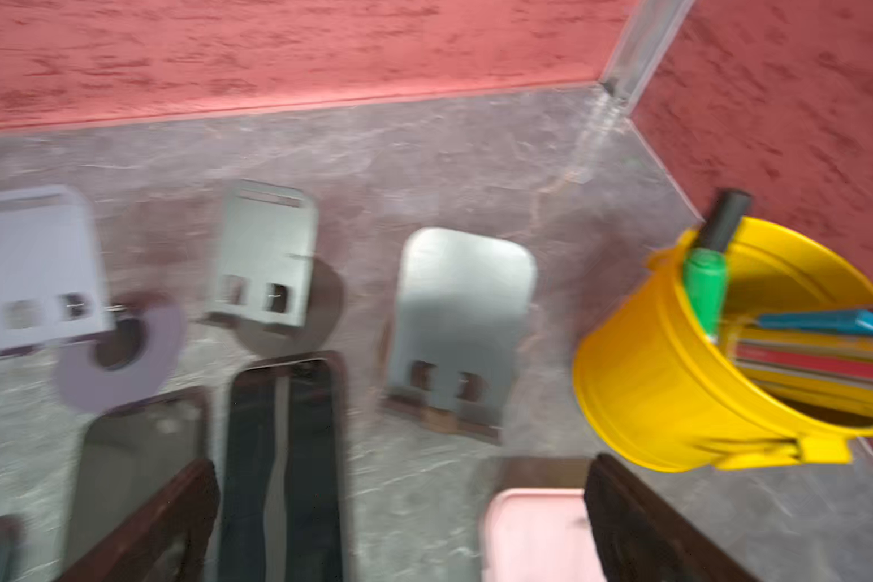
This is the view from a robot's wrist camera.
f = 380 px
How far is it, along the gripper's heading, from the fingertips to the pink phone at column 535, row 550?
4.6 centimetres.

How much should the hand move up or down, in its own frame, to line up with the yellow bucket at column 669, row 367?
Down: 3.3 centimetres.

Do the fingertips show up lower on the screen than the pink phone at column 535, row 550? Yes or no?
No.

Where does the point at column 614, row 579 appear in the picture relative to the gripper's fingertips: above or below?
Below.

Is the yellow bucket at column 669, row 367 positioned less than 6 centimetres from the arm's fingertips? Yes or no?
No.

